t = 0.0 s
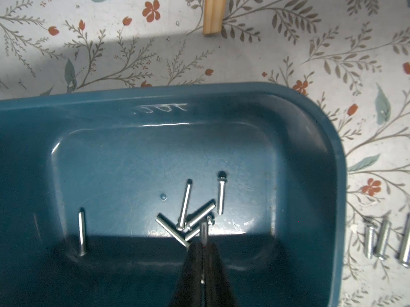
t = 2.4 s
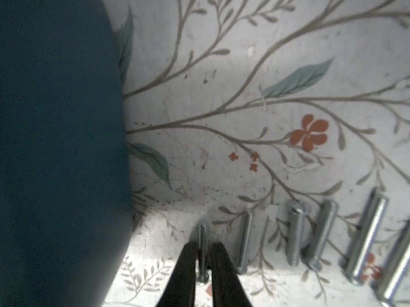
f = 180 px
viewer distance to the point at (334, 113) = 7.7cm
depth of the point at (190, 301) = 6.2cm
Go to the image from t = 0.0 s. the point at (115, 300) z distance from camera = 16.1cm
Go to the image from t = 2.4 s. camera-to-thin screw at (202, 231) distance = 9.4cm
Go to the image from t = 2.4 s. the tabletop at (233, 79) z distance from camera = 7.7cm
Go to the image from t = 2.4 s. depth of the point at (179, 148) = 8.5cm
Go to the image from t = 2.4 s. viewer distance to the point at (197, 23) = 7.3cm
